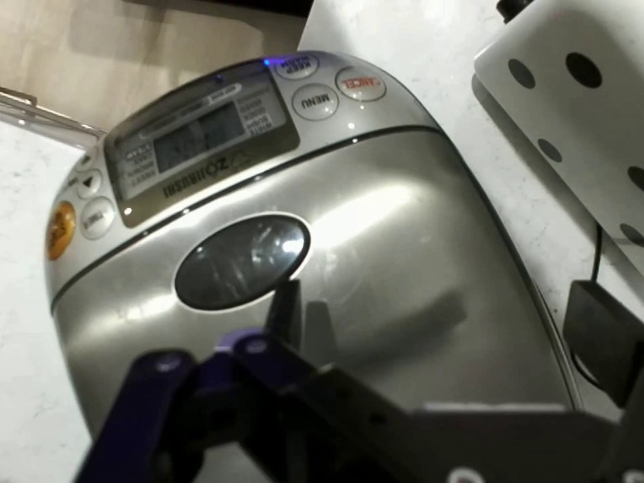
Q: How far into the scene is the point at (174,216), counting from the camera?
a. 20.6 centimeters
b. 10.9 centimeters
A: a.
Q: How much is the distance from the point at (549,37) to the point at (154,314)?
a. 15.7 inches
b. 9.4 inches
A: b.
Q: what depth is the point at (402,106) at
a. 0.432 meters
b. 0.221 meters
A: b.
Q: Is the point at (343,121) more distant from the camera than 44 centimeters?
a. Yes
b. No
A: b.
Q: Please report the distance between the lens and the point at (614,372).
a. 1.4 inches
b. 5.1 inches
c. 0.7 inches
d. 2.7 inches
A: b.
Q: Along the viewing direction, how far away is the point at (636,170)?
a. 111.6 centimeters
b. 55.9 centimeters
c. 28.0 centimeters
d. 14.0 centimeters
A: c.
